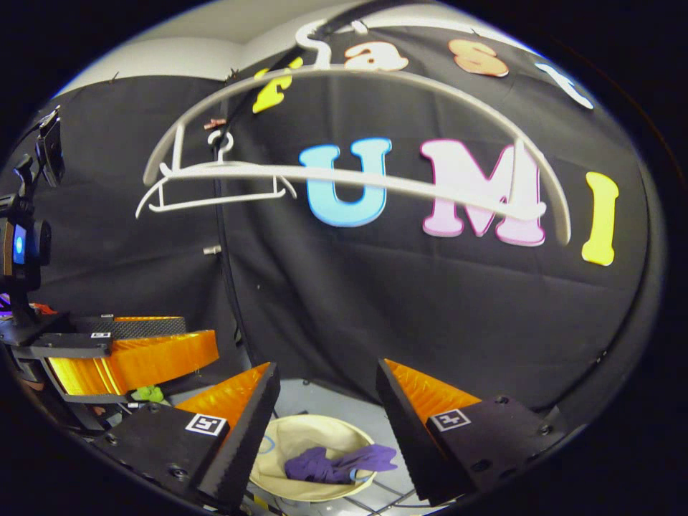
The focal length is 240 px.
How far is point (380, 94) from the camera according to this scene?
520mm

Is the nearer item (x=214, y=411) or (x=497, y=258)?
(x=214, y=411)

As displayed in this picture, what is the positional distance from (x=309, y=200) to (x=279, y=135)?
0.317 metres

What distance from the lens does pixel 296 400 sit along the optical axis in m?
0.899

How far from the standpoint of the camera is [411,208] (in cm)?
55.3

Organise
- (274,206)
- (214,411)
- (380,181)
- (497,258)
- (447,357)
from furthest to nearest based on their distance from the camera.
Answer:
1. (274,206)
2. (447,357)
3. (497,258)
4. (380,181)
5. (214,411)

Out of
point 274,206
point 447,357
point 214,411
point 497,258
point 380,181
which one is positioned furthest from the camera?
point 274,206

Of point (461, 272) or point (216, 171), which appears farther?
point (461, 272)

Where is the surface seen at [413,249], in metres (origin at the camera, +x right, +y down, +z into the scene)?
(0.183, -0.025, 0.579)

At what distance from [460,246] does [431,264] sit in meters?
0.094

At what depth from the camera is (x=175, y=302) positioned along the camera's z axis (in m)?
0.721

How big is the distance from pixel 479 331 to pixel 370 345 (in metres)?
0.374

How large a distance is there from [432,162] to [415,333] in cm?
54.7

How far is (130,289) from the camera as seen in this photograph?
0.555 metres

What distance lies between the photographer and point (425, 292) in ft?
1.951

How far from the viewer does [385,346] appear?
28.21 inches

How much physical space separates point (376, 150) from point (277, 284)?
636mm

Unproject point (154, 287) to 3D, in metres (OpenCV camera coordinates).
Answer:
(-0.715, 0.121, 0.644)

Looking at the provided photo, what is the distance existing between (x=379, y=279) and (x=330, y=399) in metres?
0.756

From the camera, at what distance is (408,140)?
510 millimetres

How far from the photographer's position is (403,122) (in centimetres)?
50.9

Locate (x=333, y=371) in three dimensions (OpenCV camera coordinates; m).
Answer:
(-0.036, 0.578, 0.915)

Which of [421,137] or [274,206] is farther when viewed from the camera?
[274,206]
